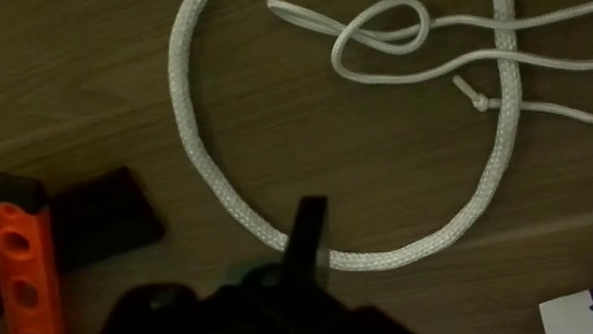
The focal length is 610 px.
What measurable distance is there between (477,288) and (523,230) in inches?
2.55

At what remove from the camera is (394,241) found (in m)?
0.482

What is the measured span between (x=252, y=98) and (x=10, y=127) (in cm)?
21.1

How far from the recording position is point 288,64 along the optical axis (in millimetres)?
440

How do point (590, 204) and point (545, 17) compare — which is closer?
point (545, 17)

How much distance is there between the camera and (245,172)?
48.8cm

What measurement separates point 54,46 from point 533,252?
397 millimetres

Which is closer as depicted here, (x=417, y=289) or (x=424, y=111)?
(x=424, y=111)

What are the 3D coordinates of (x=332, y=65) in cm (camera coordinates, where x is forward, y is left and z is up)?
(43.2, -2.6, 7.2)

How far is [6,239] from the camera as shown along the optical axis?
0.527 meters

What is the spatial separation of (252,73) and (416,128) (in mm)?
126

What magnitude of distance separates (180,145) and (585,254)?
12.70 inches

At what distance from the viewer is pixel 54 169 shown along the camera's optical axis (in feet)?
1.763

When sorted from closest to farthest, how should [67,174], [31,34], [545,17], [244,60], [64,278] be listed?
1. [545,17]
2. [244,60]
3. [31,34]
4. [67,174]
5. [64,278]

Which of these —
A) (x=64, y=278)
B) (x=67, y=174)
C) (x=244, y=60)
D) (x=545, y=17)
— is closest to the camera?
(x=545, y=17)

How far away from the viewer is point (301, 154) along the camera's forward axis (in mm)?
469

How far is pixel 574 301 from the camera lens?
0.452 metres

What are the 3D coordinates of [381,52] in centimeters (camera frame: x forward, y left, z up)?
(41.7, -5.9, 8.0)

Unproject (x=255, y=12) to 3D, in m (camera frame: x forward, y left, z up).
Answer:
(0.431, 0.028, 0.108)

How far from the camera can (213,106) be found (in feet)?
1.545

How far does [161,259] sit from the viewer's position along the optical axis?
0.550 metres

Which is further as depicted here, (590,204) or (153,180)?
(153,180)

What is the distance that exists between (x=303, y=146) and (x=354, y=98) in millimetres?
57
